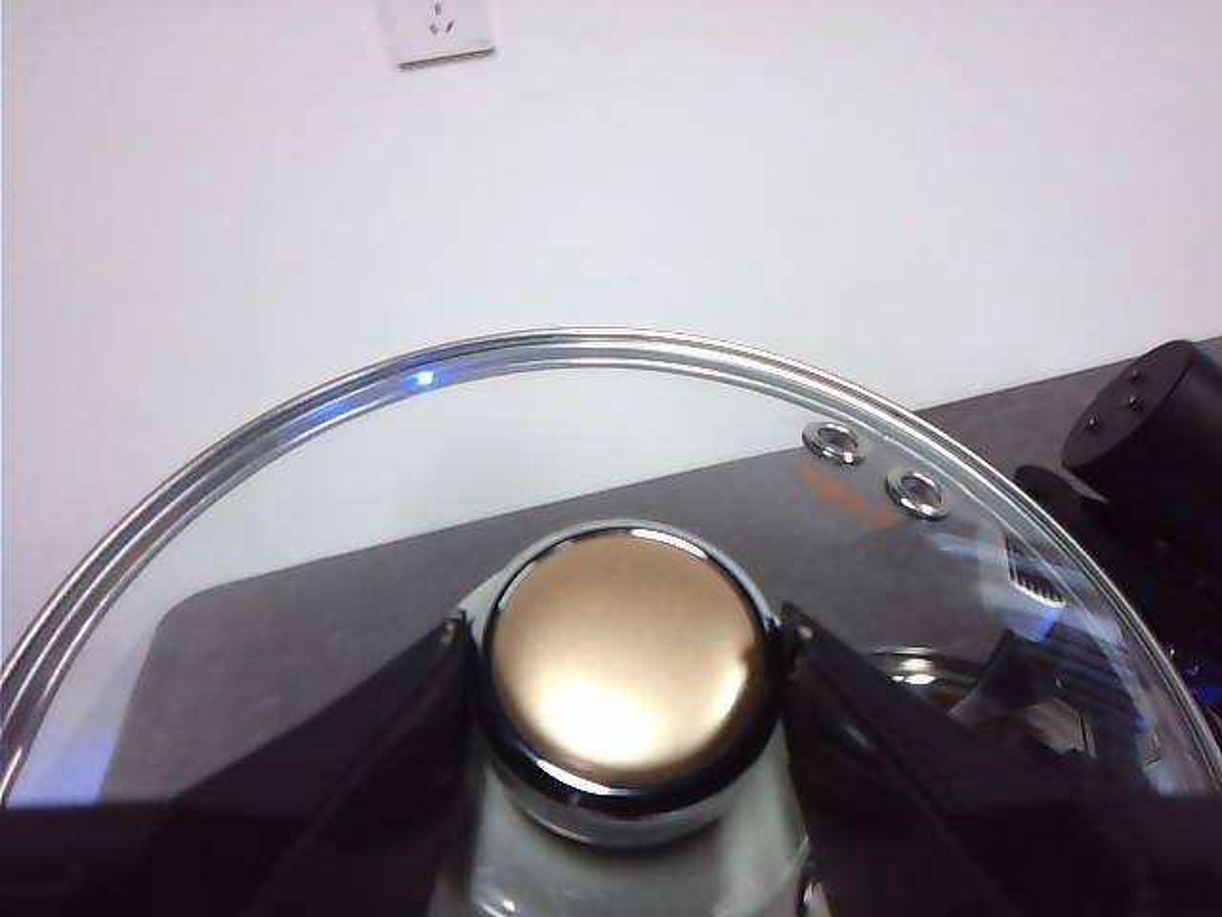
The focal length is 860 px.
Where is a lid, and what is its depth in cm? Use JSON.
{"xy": [621, 545], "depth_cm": 12.2}
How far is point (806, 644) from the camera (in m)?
0.114
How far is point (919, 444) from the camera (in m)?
0.227
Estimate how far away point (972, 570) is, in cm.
23.7
